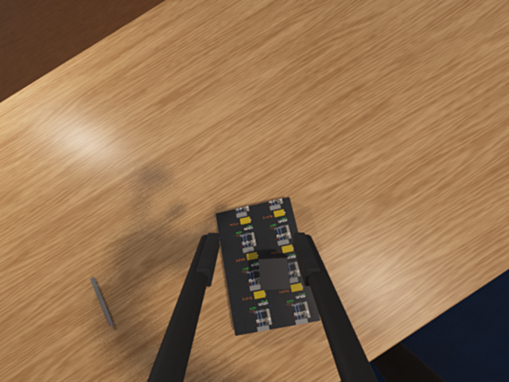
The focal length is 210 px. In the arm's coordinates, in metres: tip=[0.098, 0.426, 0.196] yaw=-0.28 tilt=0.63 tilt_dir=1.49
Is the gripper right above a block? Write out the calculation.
Block: pixel (273, 273)
Where the gripper would land if it went straight down: (269, 238)
Offset right in the picture ≈ 0.007 m
Offset up in the picture ≈ -0.044 m
Picture right, in the arm's axes = (cos(yaw), sin(yaw)) = (cos(-0.28), sin(-0.28)) = (0.961, -0.276)
Picture up, in the arm's axes = (-sin(yaw), cos(yaw)) = (0.276, 0.961)
Move = offset right × picture right + offset up × picture up = 0.007 × (0.961, -0.276) + (-0.044) × (0.276, 0.961) = (-0.005, -0.044) m
New position = tip + move = (0.098, 0.426) + (-0.005, -0.044) = (0.093, 0.382) m
Distance to move = √((-0.005)² + (-0.044)²) = 0.044 m
Lined up (within 0.02 m)? 0.044 ≥ 0.02, so no
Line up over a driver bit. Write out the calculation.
Driver bit: pixel (102, 302)
Where the gripper would land if it went straight down: (269, 238)
Offset right in the picture ≈ -0.270 m
Offset up in the picture ≈ -0.100 m
Picture right, in the arm's axes = (cos(yaw), sin(yaw)) = (cos(-0.28), sin(-0.28)) = (0.961, -0.276)
Picture up, in the arm's axes = (-sin(yaw), cos(yaw)) = (0.276, 0.961)
Move = offset right × picture right + offset up × picture up = -0.270 × (0.961, -0.276) + (-0.100) × (0.276, 0.961) = (-0.287, -0.022) m
New position = tip + move = (0.098, 0.426) + (-0.287, -0.022) = (-0.189, 0.404) m
Distance to move = √((-0.287)² + (-0.022)²) = 0.288 m
Lined up already (within 0.02 m)? 0.288 ≥ 0.02, so no
